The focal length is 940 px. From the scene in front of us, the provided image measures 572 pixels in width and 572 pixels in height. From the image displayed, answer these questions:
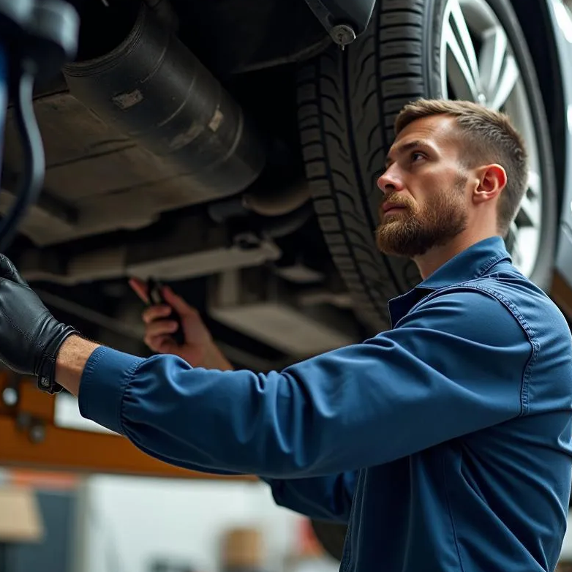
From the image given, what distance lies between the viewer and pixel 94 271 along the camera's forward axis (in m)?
2.06

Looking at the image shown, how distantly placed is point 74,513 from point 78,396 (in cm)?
927

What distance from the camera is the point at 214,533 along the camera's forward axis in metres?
12.0

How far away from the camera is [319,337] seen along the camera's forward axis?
2383mm

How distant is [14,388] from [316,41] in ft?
4.08

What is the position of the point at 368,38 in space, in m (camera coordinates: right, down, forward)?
(0.13, -0.39, 1.49)

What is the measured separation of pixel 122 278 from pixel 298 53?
915 mm

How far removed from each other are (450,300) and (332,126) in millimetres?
527

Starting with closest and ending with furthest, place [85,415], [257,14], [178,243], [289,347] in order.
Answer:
[85,415]
[257,14]
[178,243]
[289,347]

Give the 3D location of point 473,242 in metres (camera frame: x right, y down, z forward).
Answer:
(0.27, -0.06, 1.34)

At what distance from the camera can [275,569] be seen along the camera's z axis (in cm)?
1241

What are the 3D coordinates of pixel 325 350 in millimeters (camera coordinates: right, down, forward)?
(102, 169, 2473)

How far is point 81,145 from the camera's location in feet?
5.48

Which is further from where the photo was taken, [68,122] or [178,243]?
[178,243]

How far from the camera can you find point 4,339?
973 millimetres

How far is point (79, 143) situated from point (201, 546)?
10.7 meters

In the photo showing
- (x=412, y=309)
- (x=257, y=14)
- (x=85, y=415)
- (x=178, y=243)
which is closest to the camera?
(x=85, y=415)

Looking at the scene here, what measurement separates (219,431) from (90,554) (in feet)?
31.3

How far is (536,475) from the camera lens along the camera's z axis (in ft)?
3.69

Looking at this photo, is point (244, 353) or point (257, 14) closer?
point (257, 14)

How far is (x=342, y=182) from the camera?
1.56 m

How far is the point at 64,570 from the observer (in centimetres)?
950

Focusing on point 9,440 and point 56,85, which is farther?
point 9,440
